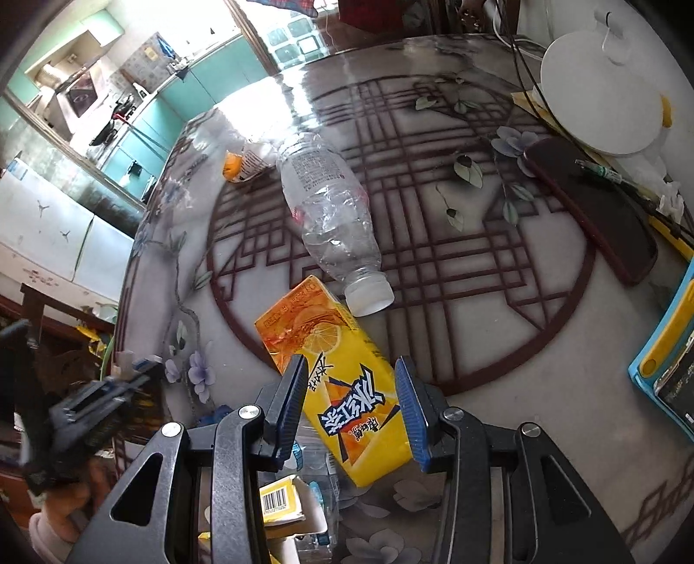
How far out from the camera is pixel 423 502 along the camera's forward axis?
14.0 centimetres

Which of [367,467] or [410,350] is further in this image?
[410,350]

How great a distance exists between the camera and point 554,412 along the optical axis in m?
0.132

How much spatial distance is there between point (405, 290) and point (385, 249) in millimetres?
39

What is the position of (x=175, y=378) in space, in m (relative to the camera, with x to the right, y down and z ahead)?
(-0.189, 0.093, 0.238)

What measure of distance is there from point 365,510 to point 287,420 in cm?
14.1

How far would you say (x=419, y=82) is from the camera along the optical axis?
28.7 cm

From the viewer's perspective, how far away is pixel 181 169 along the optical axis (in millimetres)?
399

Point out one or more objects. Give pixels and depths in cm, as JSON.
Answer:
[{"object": "yellow juice carton", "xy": [343, 391], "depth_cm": 14.9}]

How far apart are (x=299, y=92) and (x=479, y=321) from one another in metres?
0.454

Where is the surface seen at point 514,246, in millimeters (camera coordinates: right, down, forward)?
(131, -37, 181)

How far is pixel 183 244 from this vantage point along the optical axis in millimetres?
306

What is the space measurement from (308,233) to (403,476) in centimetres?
18.6

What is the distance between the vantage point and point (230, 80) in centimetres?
169.8

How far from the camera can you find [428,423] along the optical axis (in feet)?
0.241

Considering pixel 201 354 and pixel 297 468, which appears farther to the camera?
pixel 201 354

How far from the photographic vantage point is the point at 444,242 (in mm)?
199

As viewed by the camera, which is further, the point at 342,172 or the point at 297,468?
the point at 342,172
